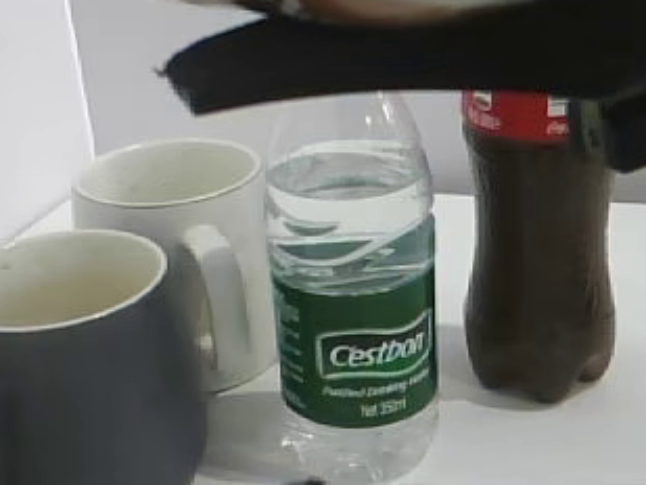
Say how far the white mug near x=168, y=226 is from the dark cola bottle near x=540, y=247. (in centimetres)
approx. 14.5 centimetres
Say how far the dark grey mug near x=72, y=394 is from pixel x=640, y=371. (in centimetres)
approx. 23.9 centimetres
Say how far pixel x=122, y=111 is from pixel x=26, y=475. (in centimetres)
approx. 40.4 centimetres
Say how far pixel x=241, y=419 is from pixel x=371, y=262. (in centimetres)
approx. 11.1 centimetres
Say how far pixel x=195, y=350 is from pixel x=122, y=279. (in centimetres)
approx. 3.7 centimetres
